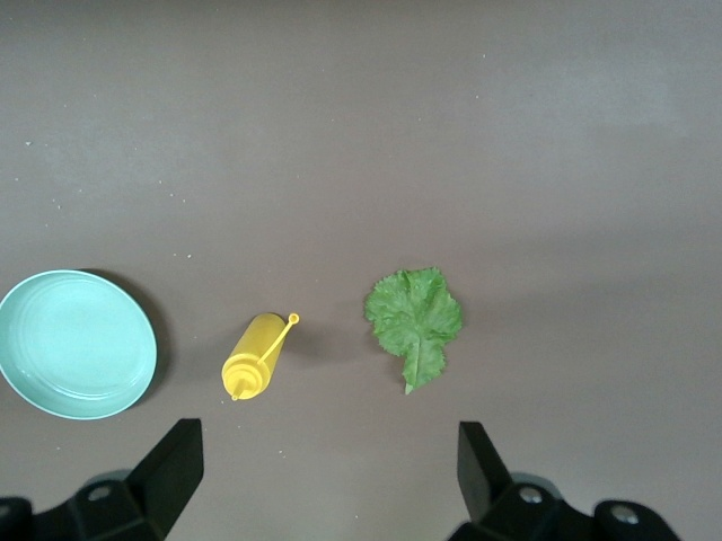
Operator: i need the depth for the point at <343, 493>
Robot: 62.4 cm
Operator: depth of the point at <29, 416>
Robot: 58.5 cm
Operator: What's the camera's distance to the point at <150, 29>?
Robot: 49.1 cm
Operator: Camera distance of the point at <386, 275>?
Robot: 55.9 cm
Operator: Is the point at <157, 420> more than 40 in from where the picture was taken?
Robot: no
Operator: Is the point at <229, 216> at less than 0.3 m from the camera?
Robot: no
